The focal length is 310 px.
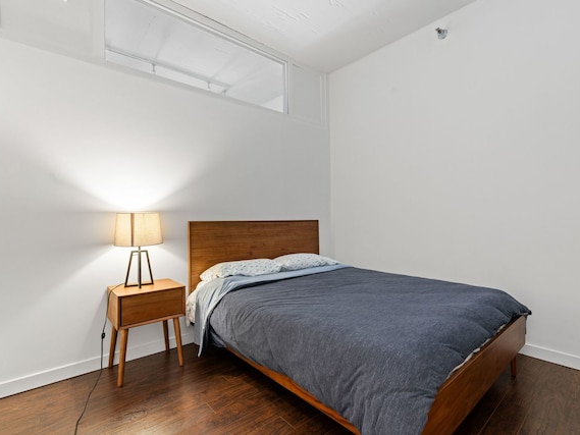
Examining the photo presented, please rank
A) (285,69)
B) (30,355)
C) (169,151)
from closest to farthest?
(30,355) → (169,151) → (285,69)

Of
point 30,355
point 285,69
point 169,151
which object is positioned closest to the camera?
point 30,355

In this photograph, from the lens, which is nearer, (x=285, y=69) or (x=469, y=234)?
(x=469, y=234)

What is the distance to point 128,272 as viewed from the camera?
241 cm

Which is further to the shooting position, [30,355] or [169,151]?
[169,151]

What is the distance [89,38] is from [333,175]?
2880mm

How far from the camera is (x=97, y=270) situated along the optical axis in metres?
2.41

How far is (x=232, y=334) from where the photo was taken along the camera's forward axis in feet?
6.94

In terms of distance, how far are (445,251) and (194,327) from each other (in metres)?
2.46

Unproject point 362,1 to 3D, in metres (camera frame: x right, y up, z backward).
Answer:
(0.66, 1.95, -2.77)

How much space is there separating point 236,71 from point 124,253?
7.14 feet

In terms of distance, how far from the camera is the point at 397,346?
1.30 metres

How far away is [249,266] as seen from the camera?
2783 millimetres

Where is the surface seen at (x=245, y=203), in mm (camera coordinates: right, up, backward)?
(-469, 152, -3328)

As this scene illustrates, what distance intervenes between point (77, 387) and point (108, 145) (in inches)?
68.1

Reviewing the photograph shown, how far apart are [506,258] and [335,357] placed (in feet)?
6.79

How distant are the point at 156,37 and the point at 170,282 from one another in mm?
2186

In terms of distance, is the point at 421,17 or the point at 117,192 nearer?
the point at 117,192

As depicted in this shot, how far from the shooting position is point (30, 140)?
2177 mm

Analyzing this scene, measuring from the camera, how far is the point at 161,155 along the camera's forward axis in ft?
9.01

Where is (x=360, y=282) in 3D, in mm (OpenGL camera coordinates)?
(585, -538, -2536)

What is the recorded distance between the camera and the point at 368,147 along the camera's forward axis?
3752 millimetres

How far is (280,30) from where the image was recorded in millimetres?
3183
